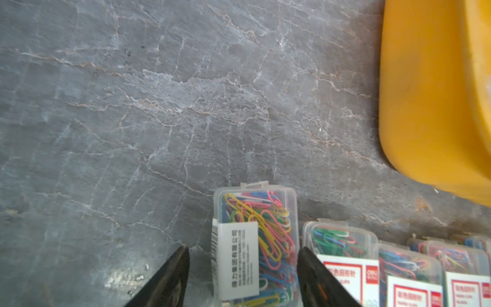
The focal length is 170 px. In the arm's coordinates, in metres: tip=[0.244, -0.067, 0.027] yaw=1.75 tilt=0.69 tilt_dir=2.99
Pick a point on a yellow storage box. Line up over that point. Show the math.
Yellow storage box: at (435, 61)
Going straight down, the gripper lands at: (244, 252)
Offset right in the picture ≈ 0.120 m
Offset up in the picture ≈ 0.109 m
Picture right, in the arm's axes = (cos(yaw), sin(yaw)) = (cos(1.75), sin(1.75)) = (-0.178, 0.984)
Picture up, in the arm's axes = (-sin(yaw), cos(yaw)) = (-0.984, -0.178)
Move = offset right × picture right + offset up × picture up = 0.120 × (-0.178, 0.984) + 0.109 × (-0.984, -0.178) = (-0.129, 0.099) m
New position = tip + move = (0.244, -0.067) + (-0.129, 0.099) = (0.115, 0.032) m
Length of the move = √((-0.129)² + 0.099²) = 0.163 m
Lined up to begin with (within 0.02 m)? 0.163 ≥ 0.02, so no
